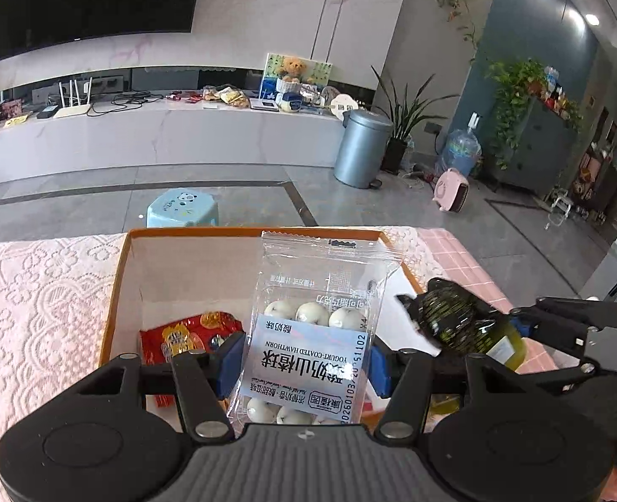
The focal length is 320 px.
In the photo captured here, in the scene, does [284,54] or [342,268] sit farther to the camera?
[284,54]

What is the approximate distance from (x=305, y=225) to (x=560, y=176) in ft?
11.103

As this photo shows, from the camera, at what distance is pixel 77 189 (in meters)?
1.171

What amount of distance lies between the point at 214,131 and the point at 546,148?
2.890 meters

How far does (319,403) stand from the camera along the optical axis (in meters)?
0.118

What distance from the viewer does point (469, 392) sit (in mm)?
70

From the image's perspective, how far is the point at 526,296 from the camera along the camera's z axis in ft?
4.253

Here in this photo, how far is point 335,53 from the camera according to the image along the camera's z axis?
63.07 inches

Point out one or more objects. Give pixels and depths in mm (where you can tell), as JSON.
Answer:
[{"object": "red snack bag", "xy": [186, 332], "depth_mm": 302}, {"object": "orange-rimmed white box", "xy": [258, 233]}, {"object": "pink lace cloth", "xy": [43, 302]}, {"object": "blue stool", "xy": [183, 209], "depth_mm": 958}]

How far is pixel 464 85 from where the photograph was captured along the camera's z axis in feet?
6.471

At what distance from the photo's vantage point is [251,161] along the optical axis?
1.633m

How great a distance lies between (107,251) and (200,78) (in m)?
1.497

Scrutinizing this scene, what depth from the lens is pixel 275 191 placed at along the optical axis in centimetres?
148.3

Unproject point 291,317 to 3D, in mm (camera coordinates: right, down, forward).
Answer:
(-7, 29, 133)

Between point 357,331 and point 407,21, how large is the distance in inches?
85.19

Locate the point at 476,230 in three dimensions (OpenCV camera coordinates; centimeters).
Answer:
(100.9, -12.8, 169.0)

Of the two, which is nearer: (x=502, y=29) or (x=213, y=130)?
(x=213, y=130)
